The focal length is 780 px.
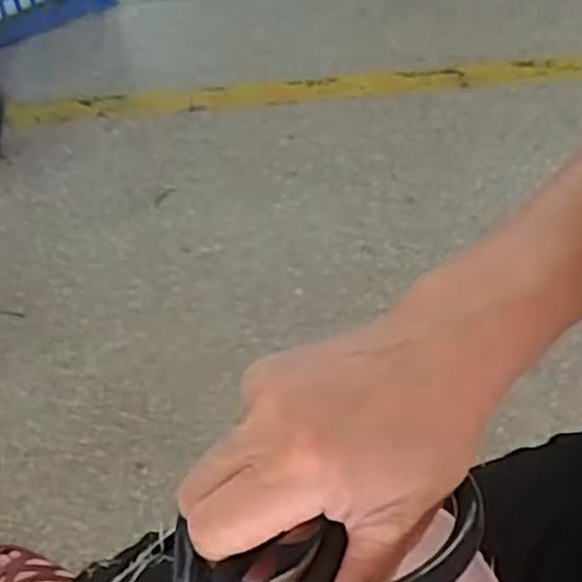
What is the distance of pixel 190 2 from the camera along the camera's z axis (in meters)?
1.461

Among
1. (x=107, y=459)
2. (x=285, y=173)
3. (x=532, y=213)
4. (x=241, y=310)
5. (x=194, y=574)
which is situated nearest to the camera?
(x=194, y=574)

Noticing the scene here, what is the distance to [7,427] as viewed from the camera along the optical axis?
3.372 feet

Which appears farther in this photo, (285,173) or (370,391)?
(285,173)

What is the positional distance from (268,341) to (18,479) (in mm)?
385

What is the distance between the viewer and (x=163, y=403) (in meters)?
1.049

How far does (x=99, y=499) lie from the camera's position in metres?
0.974

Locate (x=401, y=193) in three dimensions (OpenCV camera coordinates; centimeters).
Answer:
(17.4, -15.3, 125.1)

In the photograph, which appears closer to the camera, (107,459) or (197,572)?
(197,572)

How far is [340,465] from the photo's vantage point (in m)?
0.242

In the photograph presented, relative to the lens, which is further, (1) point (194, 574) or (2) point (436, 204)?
(2) point (436, 204)

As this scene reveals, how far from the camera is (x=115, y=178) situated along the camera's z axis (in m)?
1.244

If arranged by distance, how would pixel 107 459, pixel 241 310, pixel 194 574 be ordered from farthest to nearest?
pixel 241 310, pixel 107 459, pixel 194 574

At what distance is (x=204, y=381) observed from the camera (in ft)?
3.489

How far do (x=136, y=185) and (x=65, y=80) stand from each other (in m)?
0.257

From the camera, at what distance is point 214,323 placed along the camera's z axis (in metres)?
1.114

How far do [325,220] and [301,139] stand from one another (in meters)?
0.166

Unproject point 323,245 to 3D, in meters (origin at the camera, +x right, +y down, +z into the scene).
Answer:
(0.047, -0.067, 1.173)

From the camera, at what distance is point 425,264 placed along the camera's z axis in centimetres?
119.8

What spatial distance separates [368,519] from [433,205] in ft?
3.417

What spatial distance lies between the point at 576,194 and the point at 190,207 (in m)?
0.928

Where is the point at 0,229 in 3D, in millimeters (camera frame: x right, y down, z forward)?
(-455, -97, 1200)

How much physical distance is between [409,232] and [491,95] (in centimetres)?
30.9
